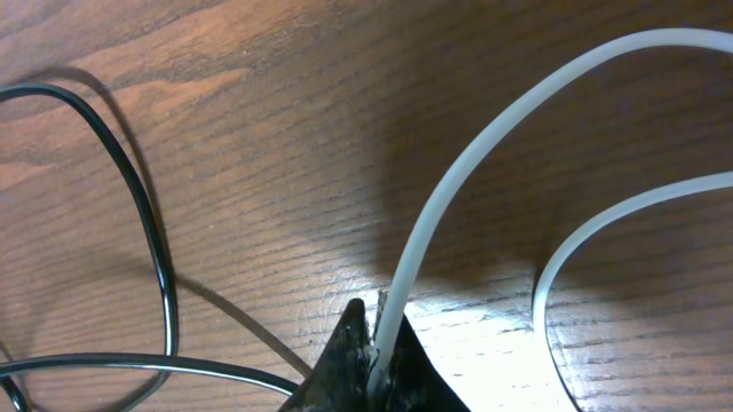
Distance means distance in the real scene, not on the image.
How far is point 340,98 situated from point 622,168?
7.6cm

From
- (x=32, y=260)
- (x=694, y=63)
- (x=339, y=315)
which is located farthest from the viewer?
(x=32, y=260)

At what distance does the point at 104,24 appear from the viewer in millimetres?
133

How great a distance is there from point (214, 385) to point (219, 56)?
12.2 cm

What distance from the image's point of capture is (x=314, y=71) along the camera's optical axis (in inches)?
4.37

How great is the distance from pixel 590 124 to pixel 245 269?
0.373 ft

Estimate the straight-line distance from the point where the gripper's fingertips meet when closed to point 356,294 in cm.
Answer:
2.5

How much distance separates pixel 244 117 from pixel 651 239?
120mm

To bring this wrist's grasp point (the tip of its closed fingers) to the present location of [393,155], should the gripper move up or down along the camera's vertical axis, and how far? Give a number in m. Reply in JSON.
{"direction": "up", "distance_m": 0.049}

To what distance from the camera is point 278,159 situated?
0.12 m

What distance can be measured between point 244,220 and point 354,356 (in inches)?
2.96

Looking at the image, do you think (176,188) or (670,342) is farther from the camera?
(176,188)

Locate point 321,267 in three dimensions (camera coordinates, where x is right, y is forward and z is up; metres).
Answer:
(-0.014, 0.121, -0.020)

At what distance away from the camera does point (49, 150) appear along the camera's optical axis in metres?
0.15

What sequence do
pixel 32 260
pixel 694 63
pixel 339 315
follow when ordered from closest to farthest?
1. pixel 694 63
2. pixel 339 315
3. pixel 32 260

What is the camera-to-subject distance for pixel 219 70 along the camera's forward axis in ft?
0.40

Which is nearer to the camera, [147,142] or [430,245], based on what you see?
[430,245]

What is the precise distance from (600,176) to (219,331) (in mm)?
135

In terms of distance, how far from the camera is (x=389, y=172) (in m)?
0.11

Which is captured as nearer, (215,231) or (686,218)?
(686,218)

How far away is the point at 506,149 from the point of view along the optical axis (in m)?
0.10

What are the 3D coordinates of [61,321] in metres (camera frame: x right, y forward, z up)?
(-0.138, 0.168, -0.053)

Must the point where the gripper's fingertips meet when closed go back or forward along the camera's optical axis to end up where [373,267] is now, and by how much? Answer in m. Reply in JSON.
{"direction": "forward", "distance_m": 0.021}

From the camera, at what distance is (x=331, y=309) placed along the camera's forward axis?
123 millimetres

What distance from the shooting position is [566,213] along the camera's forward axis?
0.315 feet

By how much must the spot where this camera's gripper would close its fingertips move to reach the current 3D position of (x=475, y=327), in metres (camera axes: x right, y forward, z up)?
(0.033, 0.014, -0.001)

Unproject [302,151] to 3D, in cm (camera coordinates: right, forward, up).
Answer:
(-1.9, 11.7, 1.7)
